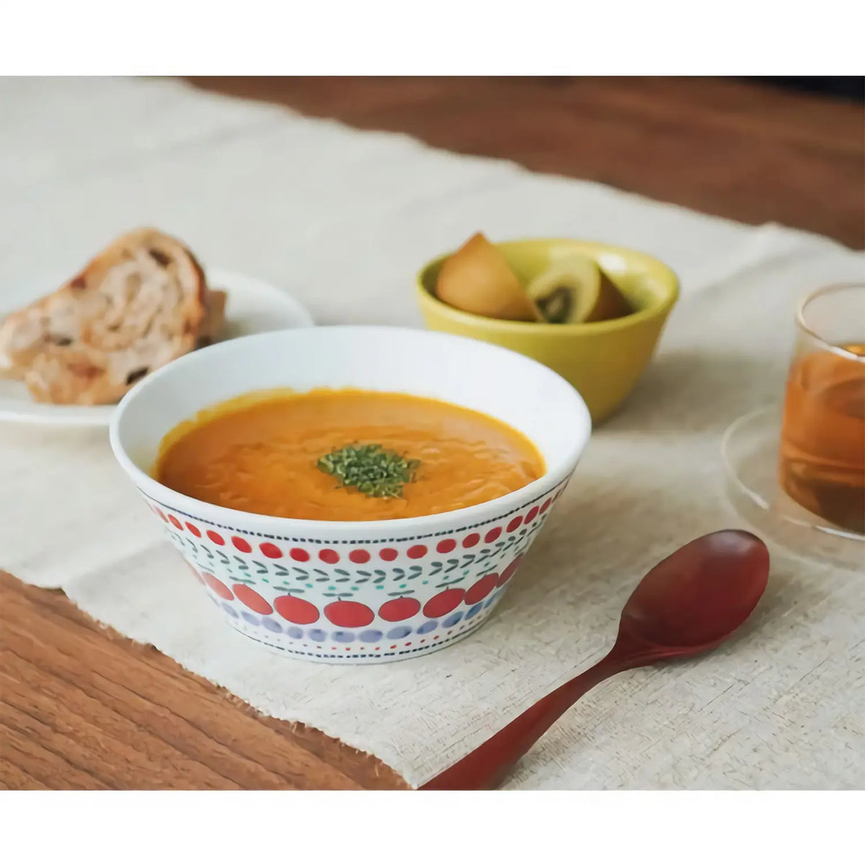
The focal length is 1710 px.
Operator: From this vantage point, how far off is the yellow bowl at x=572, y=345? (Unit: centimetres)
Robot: 66.9 cm.
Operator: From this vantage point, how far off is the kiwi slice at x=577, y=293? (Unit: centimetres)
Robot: 69.9 cm.
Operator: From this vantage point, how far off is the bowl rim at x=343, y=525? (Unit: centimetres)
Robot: 51.0 cm.
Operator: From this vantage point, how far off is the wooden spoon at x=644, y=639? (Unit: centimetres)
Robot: 55.4 cm.
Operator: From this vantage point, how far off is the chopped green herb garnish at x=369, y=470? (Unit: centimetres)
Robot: 57.3 cm.
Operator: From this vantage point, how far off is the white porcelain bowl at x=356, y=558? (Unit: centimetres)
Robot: 51.9 cm.
